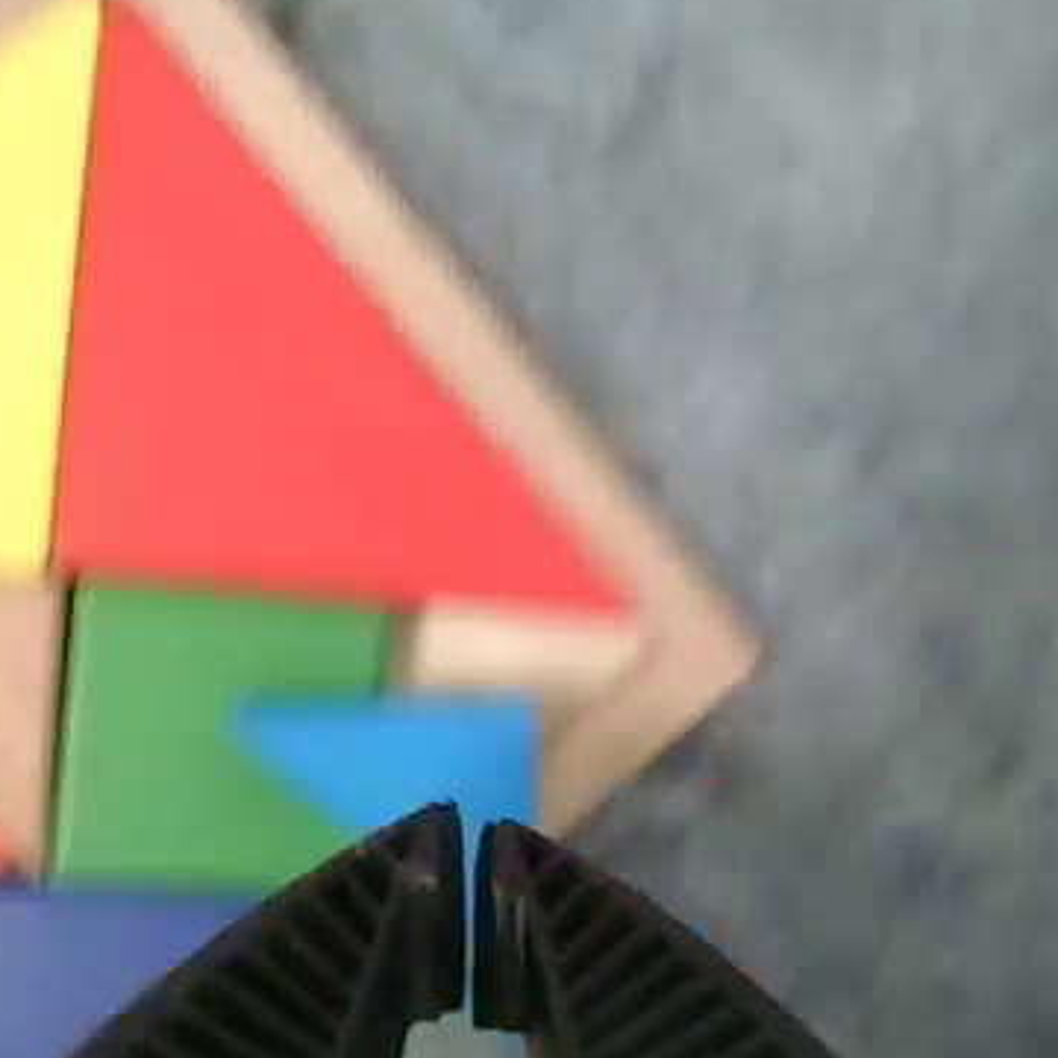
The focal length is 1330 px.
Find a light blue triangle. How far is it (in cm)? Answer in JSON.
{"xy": [395, 759], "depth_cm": 15.4}
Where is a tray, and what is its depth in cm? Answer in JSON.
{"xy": [518, 412], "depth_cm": 16.5}
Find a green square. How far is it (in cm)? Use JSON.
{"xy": [166, 730], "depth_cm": 15.3}
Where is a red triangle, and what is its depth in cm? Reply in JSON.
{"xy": [236, 407], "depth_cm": 15.8}
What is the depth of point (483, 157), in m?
0.172
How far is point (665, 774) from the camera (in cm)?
17.5
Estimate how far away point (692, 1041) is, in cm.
9.6
